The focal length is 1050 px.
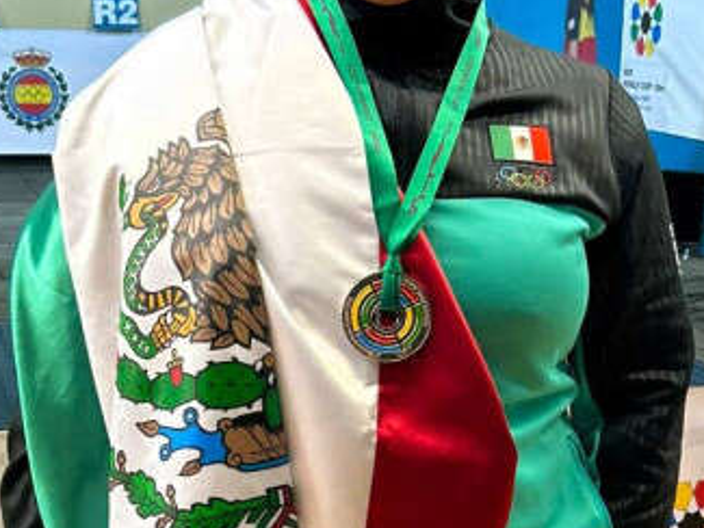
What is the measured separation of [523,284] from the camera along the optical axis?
82cm

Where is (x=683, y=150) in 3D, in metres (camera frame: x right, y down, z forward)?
(1.62, -0.56, 5.12)

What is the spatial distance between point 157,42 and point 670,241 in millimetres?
495

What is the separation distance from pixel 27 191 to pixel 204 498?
20.9ft

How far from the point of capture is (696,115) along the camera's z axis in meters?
4.97

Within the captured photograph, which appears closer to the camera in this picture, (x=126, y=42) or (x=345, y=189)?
(x=345, y=189)

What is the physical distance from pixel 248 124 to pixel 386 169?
115mm

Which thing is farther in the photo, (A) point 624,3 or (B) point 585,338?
(A) point 624,3

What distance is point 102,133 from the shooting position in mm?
856

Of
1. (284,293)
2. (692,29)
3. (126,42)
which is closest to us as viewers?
(284,293)

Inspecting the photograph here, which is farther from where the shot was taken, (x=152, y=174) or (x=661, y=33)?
(x=661, y=33)

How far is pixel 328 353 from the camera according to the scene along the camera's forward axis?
783 millimetres

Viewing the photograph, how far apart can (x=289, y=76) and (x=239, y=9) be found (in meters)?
0.10

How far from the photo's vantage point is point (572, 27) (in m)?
5.94

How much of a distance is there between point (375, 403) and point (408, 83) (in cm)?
27

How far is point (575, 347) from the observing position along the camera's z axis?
0.98 m

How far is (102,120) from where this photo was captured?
86 centimetres

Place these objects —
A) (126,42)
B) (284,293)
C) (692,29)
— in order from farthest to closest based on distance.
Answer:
1. (126,42)
2. (692,29)
3. (284,293)

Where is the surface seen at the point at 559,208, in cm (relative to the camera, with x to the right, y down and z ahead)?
(17, -5, 85)

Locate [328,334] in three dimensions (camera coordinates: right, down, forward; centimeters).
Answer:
(-2, 5, 79)

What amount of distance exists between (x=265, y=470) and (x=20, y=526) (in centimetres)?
26

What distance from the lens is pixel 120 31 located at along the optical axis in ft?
25.6

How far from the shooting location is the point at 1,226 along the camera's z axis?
5.86 meters
